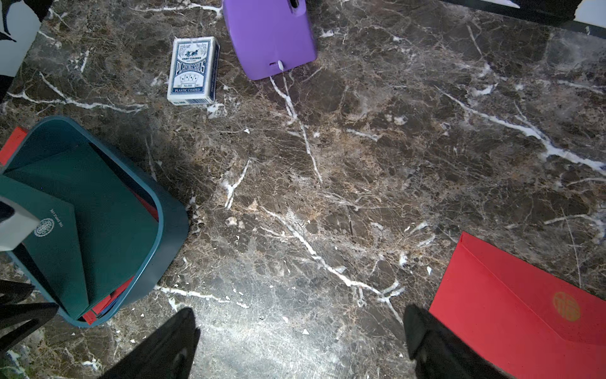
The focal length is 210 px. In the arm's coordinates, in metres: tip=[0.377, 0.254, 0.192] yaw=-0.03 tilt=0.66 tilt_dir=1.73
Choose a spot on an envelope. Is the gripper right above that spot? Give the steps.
Envelope: pixel (529, 321)
Spot straight below the gripper: (321, 265)
Offset right in the picture ≈ 0.227 m
Offset up in the picture ≈ -0.050 m
Picture right, in the arm's axes = (cos(yaw), sin(yaw)) = (cos(-0.03), sin(-0.03)) = (1.000, -0.030)
Picture up, in the arm's axes = (-sin(yaw), cos(yaw)) = (0.030, 1.000)
Move = offset right · picture right + offset up · picture up = 0.227 · (1.000, -0.030) + (-0.050) · (0.030, 1.000) = (0.226, -0.057) m
Target = tip + move = (0.377, 0.254) + (0.226, -0.057) = (0.603, 0.197) m
Length of the move = √(0.226² + (-0.057)²) = 0.233 m
Lined up (within 0.02 m)? 0.233 ≥ 0.02, so no
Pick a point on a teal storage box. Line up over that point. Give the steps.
Teal storage box: pixel (57, 147)
Spot straight below the gripper: (321, 265)
Offset right in the picture ≈ -0.373 m
Offset up in the picture ≈ 0.146 m
Picture right, in the arm's axes = (cos(yaw), sin(yaw)) = (cos(-0.03), sin(-0.03)) = (1.000, -0.030)
Picture up, in the arm's axes = (-sin(yaw), cos(yaw)) = (0.030, 1.000)
Move = offset right · picture right + offset up · picture up = -0.373 · (1.000, -0.030) + 0.146 · (0.030, 1.000) = (-0.369, 0.157) m
Target = tip + move = (0.377, 0.254) + (-0.369, 0.157) = (0.008, 0.411) m
Length of the move = √((-0.369)² + 0.157²) = 0.401 m
Lined up before moving (within 0.02 m)? 0.401 ≥ 0.02, so no
